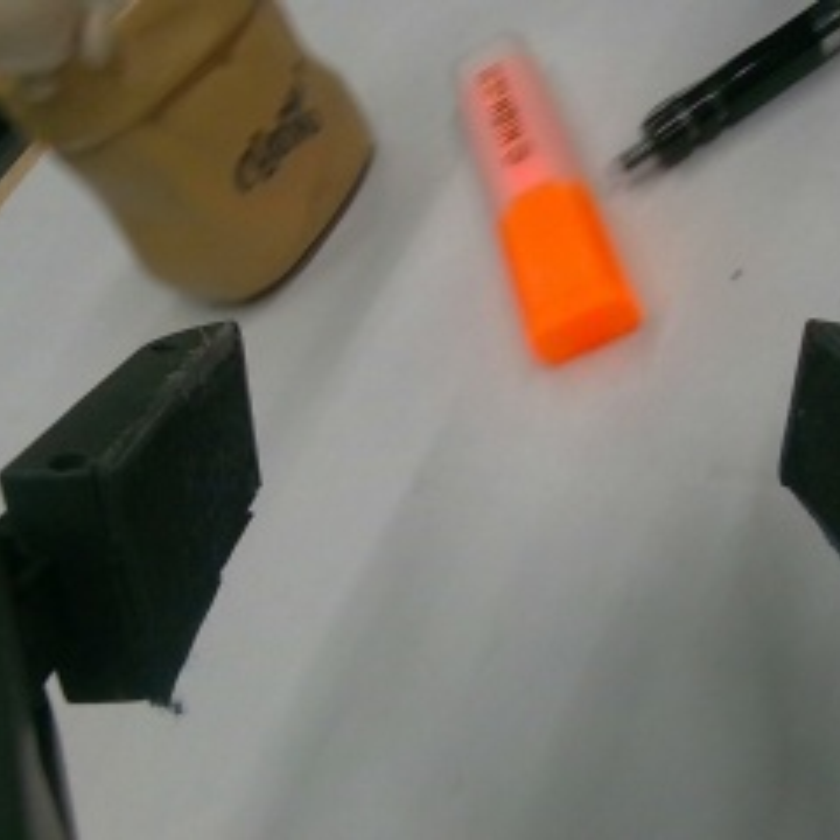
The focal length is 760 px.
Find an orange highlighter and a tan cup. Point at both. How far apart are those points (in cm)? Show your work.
Orange highlighter: at (579, 302), depth: about 15.5 cm
Tan cup: at (211, 134), depth: about 19.3 cm
Offset across the image: about 10.2 cm
Depth offset = 19.3 - 15.5 = 3.8 cm
Straight-line distance = sqrt(offset across the image^2 + depth offset^2) = sqrt(10.2^2 + 3.8^2) = 10.9 cm
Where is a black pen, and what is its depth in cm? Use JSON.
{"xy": [789, 54], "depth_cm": 17.6}
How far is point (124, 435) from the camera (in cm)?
7.7
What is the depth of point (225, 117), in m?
0.194
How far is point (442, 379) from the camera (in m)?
0.179
